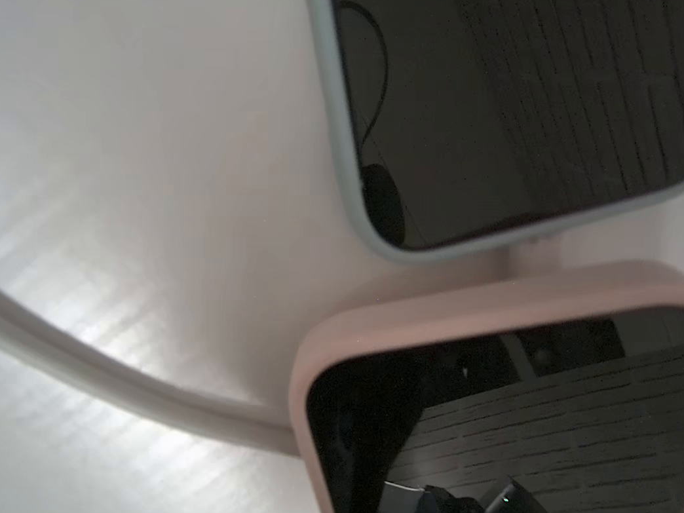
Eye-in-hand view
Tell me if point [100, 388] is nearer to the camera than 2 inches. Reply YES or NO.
NO
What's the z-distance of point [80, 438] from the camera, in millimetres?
about 92 millimetres
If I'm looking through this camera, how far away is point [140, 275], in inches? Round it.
about 3 inches
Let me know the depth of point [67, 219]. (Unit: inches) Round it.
about 3 inches
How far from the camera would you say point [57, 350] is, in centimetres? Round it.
about 8 centimetres
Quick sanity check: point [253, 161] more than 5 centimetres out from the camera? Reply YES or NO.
YES
